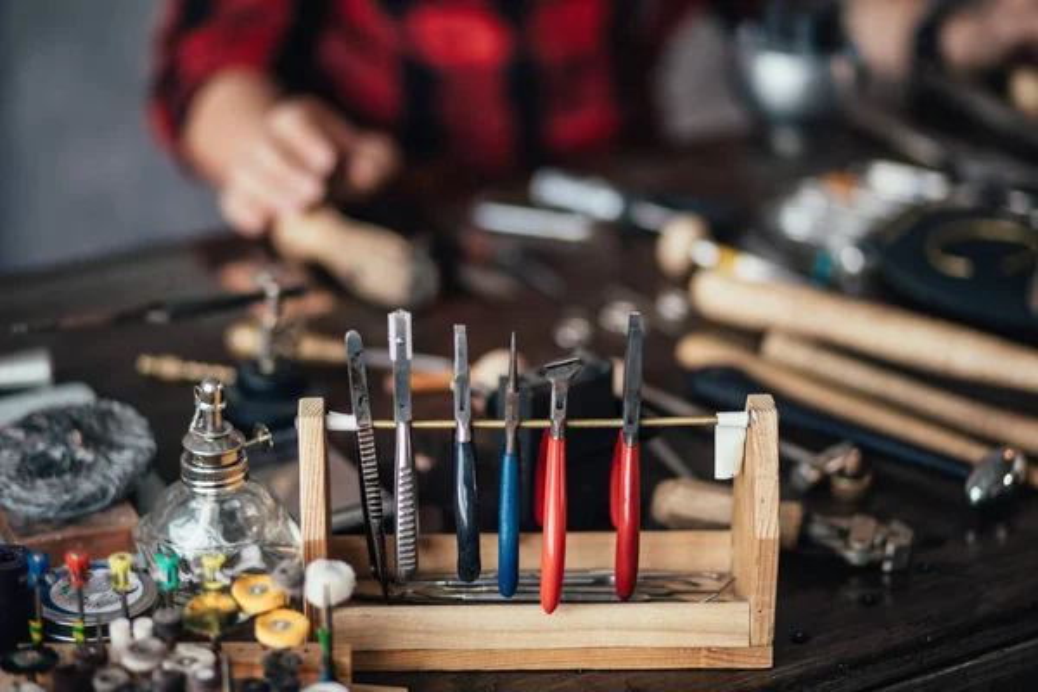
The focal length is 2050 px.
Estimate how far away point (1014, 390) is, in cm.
137.0
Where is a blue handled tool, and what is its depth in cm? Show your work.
Position in the image: (509, 485)
Endpoints: (506, 595), (512, 333)
Size in pixels = √((512 - 506)² + (595 - 333)²) = 262 px
Real size ≈ 13.4 cm
Depth = focal length × real size / size in pixels = 2050 × 13.4 / 262 = 104.8 cm
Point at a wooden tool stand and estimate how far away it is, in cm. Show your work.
Position in the image: (573, 623)
Endpoints: (307, 557), (777, 575)
Size in pixels = √((777 - 307)² + (575 - 557)²) = 470 px
Real size ≈ 24.3 cm
Depth = focal length × real size / size in pixels = 2050 × 24.3 / 470 = 106.0 cm
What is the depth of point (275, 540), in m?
1.080
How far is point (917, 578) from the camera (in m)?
1.151
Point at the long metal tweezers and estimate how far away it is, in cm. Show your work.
Position in the image: (367, 462)
Endpoints: (350, 331), (388, 601)
Size in pixels = √((388 - 350)² + (601 - 331)²) = 273 px
Real size ≈ 14.1 cm
Depth = focal length × real size / size in pixels = 2050 × 14.1 / 273 = 105.9 cm
